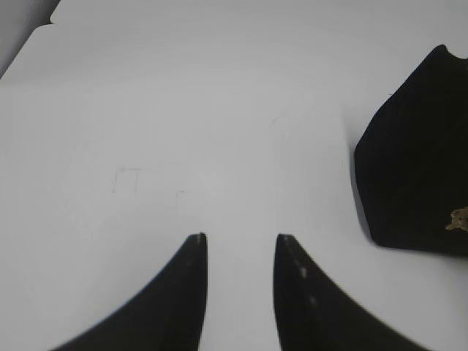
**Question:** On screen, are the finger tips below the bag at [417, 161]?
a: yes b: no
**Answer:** a: yes

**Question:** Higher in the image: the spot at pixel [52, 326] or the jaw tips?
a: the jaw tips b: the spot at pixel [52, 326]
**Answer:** a: the jaw tips

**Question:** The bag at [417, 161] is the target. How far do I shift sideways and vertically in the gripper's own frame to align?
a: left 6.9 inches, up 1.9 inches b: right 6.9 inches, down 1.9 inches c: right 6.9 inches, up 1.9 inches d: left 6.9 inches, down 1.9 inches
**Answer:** b: right 6.9 inches, down 1.9 inches

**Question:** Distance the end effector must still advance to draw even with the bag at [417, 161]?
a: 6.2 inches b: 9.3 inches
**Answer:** b: 9.3 inches

